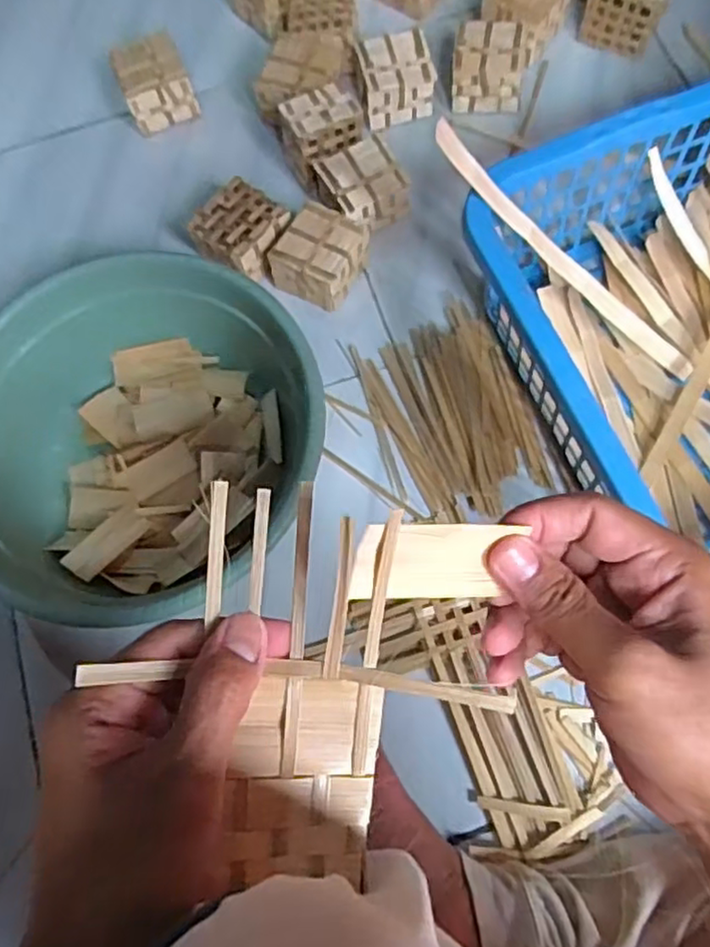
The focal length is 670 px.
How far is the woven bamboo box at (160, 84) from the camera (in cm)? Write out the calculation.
Edges: (137, 38), (171, 127)
Physical span ≈ 10.2 cm
Span in pixels = √((171 − 137)² + (127 − 38)²) = 95 px
Depth = focal length × physical span / span in pixels = 670 × 10.2 / 95 = 71.9 cm
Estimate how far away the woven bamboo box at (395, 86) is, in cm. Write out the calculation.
Edges: (385, 34), (407, 122)
Physical span ≈ 9.5 cm
Span in pixels = √((407 − 385)² + (122 − 34)²) = 91 px
Depth = focal length × physical span / span in pixels = 670 × 9.5 / 91 = 69.9 cm
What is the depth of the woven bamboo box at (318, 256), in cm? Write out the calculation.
Edges: (336, 211), (289, 294)
Physical span ≈ 9.2 cm
Span in pixels = √((336 − 289)² + (294 − 211)²) = 95 px
Depth = focal length × physical span / span in pixels = 670 × 9.2 / 95 = 64.9 cm
